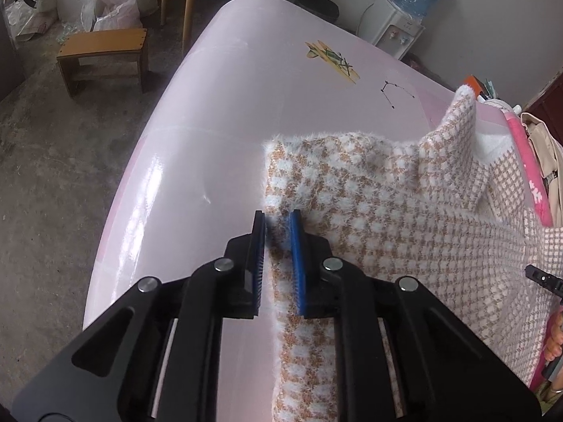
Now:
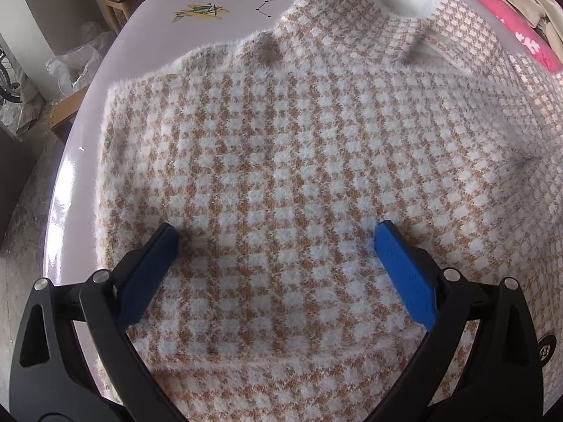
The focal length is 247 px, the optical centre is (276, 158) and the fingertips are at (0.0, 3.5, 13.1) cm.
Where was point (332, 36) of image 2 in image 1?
[451, 174]
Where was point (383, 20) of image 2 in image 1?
[470, 161]
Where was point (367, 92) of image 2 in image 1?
[464, 236]
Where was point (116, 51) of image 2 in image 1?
[235, 52]
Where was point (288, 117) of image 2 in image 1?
[429, 247]
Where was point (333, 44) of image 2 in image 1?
[449, 181]
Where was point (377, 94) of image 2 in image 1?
[467, 238]
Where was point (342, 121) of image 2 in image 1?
[450, 256]
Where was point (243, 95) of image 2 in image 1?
[411, 223]
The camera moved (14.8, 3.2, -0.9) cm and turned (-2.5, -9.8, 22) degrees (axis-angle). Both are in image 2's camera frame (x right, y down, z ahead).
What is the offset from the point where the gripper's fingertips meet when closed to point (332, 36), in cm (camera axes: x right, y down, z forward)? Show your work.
Same point in image 1: (451, 174)
Lens distortion: too large to triangulate
Depth ~ 17.5 cm
Right of the camera ~ 4.4 cm
Down from the camera ~ -9.7 cm
From the fingertips = (right, down, depth) - fingertips = (4.4, -9.7, 17.5) - (0.0, 3.5, 13.1) = (4.4, -13.2, 4.4) cm
Is that point where the fingertips would close? no
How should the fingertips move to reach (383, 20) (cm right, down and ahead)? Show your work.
Same point in image 1: (470, 161)
Lens distortion: too large to triangulate
Depth ~ 19.7 cm
Right of the camera ~ 10.4 cm
Down from the camera ~ -13.5 cm
From the fingertips = (right, down, depth) - fingertips = (10.4, -13.5, 19.7) - (0.0, 3.5, 13.1) = (10.4, -17.0, 6.6) cm
Is that point where the fingertips would close? no
